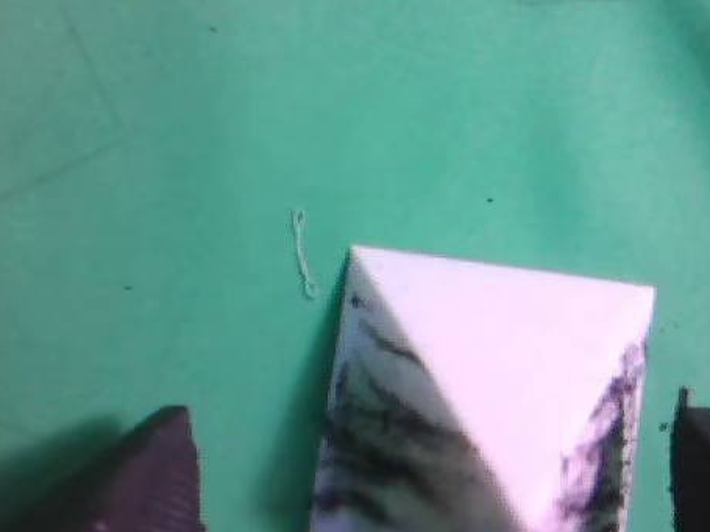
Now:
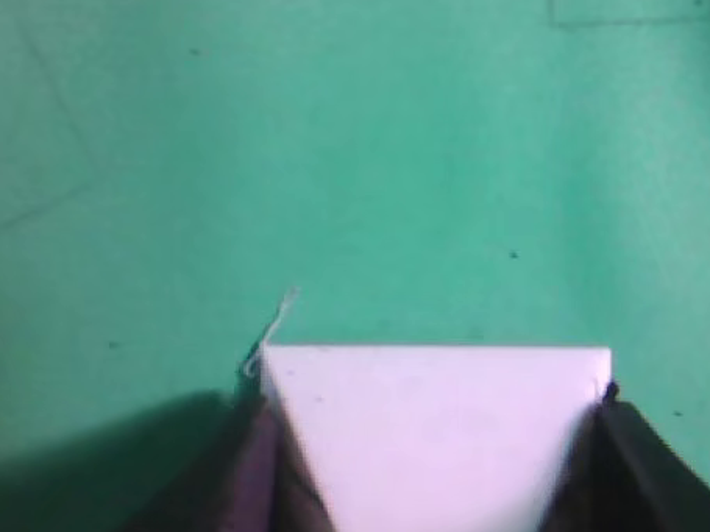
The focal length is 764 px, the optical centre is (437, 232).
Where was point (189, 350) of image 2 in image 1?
[206, 289]
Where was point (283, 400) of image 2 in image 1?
moved
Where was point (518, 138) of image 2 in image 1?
[494, 97]
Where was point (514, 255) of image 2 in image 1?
[493, 198]
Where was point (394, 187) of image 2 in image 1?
[386, 141]
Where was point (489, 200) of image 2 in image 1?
[470, 151]
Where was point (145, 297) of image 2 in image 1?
[167, 242]
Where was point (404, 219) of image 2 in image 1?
[396, 168]
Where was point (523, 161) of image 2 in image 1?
[498, 116]
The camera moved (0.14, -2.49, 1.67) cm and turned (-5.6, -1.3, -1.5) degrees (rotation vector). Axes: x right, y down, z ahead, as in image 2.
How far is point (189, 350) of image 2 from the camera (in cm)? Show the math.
Match in image 1: (206, 289)
Lens distortion: small
Without the rotation = (206, 289) rotated by (5.6, 1.3, 1.5) degrees = (225, 208)
Shift in y = 208 - 350 = -142 px
Pixels from centre = 208 - 232 = -24 px
Depth = (focal length * move down - pixels from centre * move ahead) / shift = (764 * (-2.49) - (-24) * 1.67) / (-142) = (-1902.36 - (-40.08)) / (-142) = -1862.28 / (-142) = 13.1 cm
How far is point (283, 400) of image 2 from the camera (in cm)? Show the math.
Match in image 1: it moved, so can't triangulate
Depth by eye: about 11.5 cm
